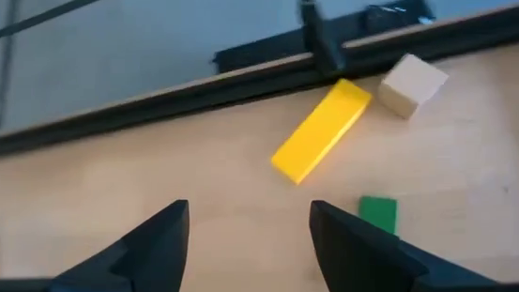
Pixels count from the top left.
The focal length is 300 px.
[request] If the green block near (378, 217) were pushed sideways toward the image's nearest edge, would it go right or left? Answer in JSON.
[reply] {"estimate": "right"}
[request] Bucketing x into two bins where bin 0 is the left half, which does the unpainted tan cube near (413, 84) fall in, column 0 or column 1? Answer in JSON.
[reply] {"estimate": "column 1"}
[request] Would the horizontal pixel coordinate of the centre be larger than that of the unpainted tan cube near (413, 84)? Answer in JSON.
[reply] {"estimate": "no"}
